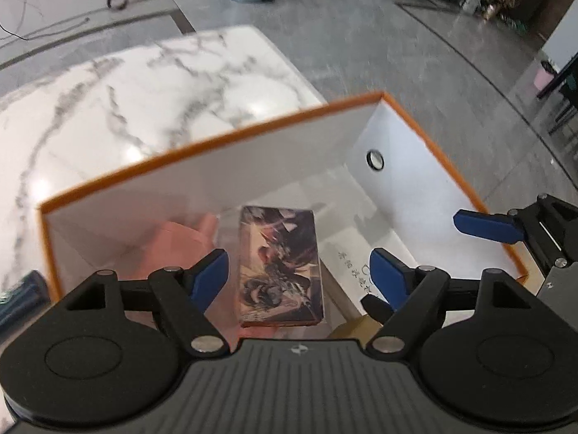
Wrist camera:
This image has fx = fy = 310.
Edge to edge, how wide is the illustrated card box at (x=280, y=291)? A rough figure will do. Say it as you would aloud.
Five centimetres

